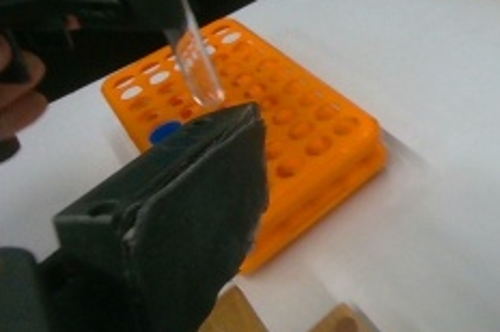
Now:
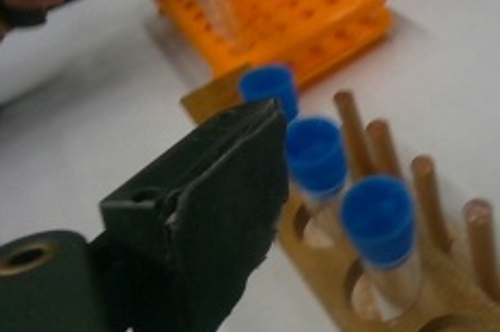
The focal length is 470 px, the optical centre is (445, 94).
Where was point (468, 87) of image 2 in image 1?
[473, 238]
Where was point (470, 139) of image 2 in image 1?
[480, 312]
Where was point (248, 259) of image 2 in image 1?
on the gripper
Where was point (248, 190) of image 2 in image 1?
on the gripper
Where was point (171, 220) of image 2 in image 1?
on the gripper
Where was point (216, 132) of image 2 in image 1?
on the gripper
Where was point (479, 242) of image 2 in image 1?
out of view
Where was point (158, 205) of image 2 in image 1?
on the gripper
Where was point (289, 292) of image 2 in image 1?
out of view
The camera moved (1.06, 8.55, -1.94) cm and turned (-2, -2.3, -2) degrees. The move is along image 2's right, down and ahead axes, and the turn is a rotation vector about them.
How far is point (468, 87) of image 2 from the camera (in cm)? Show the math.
In image 1: (473, 238)
Lens distortion: small
Corrected for the turn = (473, 238) rotated by (2, 2.3, 2) degrees = (487, 222)
Parallax in y = 222 - 87 = 135 px
Pixels from centre = 222 - 94 = 128 px
Depth = (focal length × move down - pixels from centre × move ahead) / parallax = (470 × 8.55 - 128 × (-1.94)) / 135 = (4018.5 - (-248.32)) / 135 = 4266.82 / 135 = 31.6 cm
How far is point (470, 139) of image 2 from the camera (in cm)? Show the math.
In image 1: (480, 312)
Lens distortion: small
Corrected for the turn = (480, 312) rotated by (2, 2.3, 2) degrees = (491, 294)
Parallax in y = 294 - 139 = 155 px
Pixels from centre = 294 - 94 = 200 px
Depth = (focal length × move down - pixels from centre × move ahead) / parallax = (470 × 8.55 - 200 × (-1.94)) / 155 = (4018.5 - (-388)) / 155 = 4406.5 / 155 = 28.4 cm
